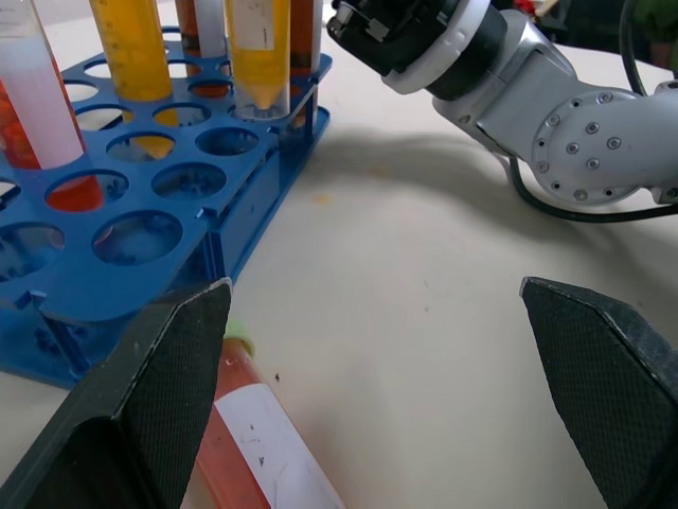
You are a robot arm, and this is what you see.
the point at (132, 224) range from camera (centimeters): 17
distant one of the point at (660, 162), the point at (363, 205): point at (363, 205)
camera-nearest of the point at (38, 28) and the point at (603, 141): point at (38, 28)
d_depth(the point at (493, 179), the point at (518, 474)) (centimeters): 14
